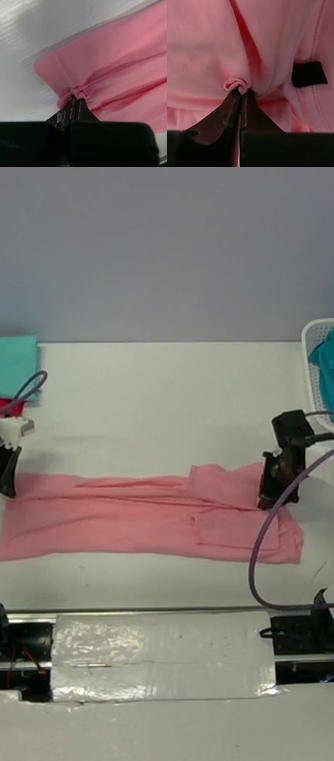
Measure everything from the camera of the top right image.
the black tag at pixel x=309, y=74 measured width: 1.9 centimetres
